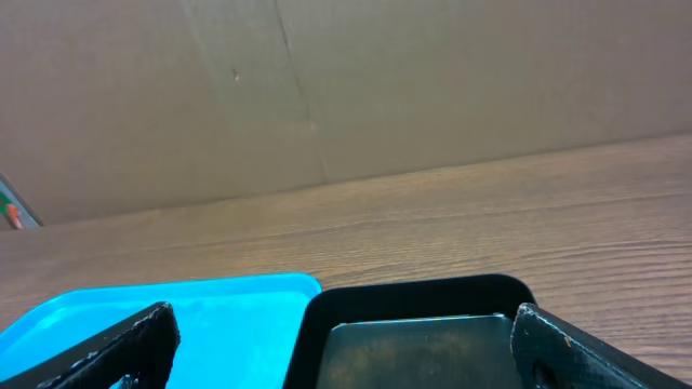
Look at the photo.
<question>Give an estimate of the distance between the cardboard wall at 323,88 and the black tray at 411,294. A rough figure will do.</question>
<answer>384 millimeters</answer>
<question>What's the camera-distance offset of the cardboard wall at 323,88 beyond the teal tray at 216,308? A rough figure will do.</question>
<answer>173 millimeters</answer>
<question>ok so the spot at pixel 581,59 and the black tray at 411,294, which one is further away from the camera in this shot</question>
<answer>the spot at pixel 581,59</answer>
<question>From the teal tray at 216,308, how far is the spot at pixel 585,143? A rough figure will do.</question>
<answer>594 millimeters</answer>
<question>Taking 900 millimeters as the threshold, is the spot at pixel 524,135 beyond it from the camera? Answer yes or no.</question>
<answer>no</answer>
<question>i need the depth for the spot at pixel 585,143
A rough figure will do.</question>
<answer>555 millimeters</answer>
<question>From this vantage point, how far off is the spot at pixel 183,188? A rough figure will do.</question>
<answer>724 millimeters</answer>
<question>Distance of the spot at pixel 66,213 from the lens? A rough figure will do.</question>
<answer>825 millimeters</answer>
